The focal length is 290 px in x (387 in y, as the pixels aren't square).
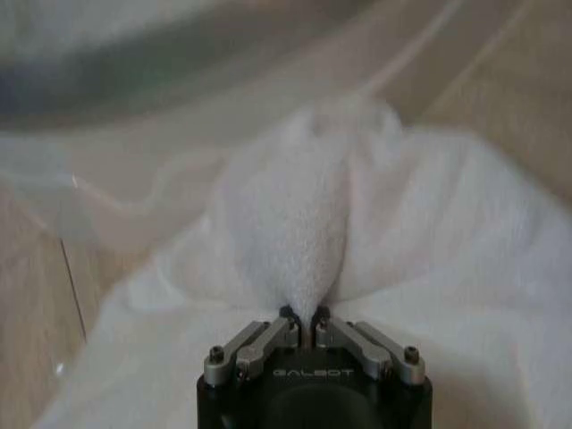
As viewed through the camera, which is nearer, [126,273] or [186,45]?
[186,45]

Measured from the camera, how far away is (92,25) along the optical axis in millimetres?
255

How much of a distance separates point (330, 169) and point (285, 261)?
6.4 centimetres

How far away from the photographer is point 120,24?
25.4cm

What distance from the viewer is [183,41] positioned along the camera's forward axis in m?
0.229

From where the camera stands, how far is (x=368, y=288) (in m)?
0.205

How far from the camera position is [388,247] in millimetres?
207

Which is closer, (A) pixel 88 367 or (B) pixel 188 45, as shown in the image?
(B) pixel 188 45

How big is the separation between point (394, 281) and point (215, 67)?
0.184 meters

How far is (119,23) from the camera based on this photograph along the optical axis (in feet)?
0.833

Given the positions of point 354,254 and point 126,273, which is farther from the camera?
point 126,273

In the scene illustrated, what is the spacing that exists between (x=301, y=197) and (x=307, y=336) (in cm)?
7.4

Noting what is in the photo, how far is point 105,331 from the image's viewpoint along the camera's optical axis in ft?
1.007

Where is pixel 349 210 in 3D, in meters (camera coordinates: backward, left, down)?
(-0.215, -0.045, -0.005)

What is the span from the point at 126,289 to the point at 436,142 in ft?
1.059

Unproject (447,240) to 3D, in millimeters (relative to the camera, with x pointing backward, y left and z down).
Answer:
(-200, -109, 11)

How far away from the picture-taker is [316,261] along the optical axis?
0.653 ft
